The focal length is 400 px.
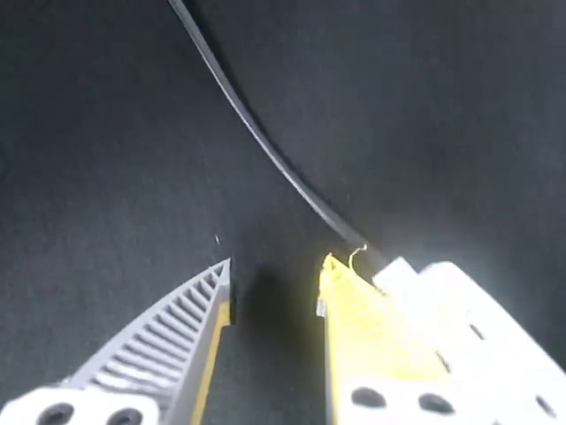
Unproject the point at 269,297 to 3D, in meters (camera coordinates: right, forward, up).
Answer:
(-0.001, 0.126, -0.029)

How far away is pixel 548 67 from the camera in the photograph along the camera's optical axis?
0.119 meters

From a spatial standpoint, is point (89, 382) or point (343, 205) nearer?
point (89, 382)

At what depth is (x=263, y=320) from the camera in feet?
0.411

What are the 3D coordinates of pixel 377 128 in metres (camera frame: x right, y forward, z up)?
(0.032, 0.126, 0.024)

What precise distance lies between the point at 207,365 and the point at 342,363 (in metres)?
0.034

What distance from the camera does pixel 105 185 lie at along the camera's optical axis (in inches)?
5.45

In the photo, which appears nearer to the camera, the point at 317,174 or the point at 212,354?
the point at 212,354

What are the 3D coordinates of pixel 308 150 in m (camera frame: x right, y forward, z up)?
(0.011, 0.128, 0.018)

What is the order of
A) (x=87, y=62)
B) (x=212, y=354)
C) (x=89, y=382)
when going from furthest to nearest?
(x=87, y=62) → (x=212, y=354) → (x=89, y=382)

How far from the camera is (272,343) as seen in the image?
12.4cm

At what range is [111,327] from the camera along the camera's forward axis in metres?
0.132

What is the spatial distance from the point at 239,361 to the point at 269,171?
0.060 m

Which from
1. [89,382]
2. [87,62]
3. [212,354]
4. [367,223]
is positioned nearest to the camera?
[89,382]

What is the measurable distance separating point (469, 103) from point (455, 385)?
83mm

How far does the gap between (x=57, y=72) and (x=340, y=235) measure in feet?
0.381

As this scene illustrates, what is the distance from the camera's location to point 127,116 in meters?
0.140

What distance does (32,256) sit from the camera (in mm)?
140

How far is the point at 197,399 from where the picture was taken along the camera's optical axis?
88mm

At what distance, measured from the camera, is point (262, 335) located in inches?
4.91

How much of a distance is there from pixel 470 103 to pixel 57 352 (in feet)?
0.505
